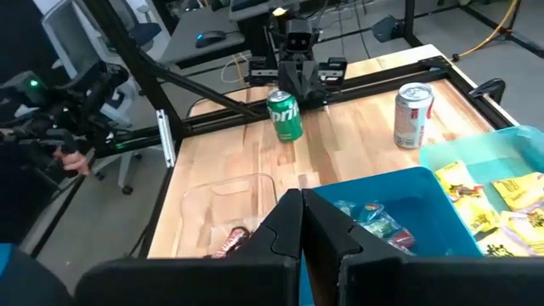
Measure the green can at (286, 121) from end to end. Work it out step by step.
Actual size ≈ 12.4 cm
Edges: (278, 90), (292, 140)
Size in pixels = √((292 - 278)² + (140 - 90)²) = 52 px
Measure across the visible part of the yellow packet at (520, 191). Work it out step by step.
Actual size ≈ 5.0 cm
Edges: (517, 177), (524, 208)
Size in pixels = √((524 - 517)² + (208 - 177)²) = 32 px
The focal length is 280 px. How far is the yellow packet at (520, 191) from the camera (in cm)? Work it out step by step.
Depth = focal length · actual size / size in pixels = 280 · 5.0 / 32 = 43.8 cm
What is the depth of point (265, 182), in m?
0.603
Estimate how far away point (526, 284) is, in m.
0.036
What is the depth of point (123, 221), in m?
1.781
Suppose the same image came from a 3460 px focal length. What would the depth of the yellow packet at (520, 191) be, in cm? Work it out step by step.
Depth = focal length · actual size / size in pixels = 3460 · 5.0 / 32 = 540.6 cm
